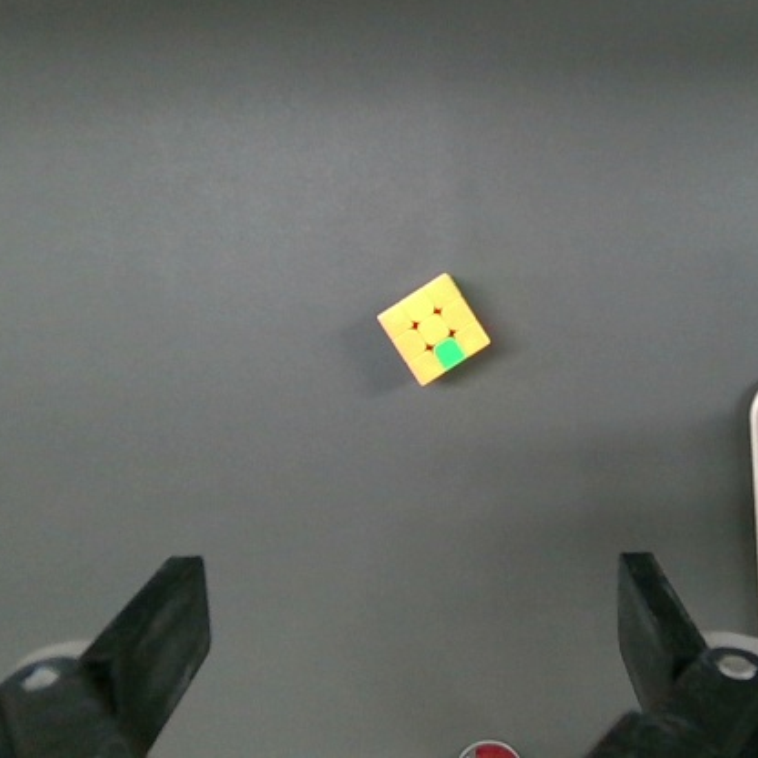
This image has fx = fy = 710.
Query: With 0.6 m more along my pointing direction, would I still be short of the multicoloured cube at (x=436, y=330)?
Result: nope
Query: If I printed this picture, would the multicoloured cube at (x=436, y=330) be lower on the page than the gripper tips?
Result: nope
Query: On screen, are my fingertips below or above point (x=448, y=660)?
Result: above
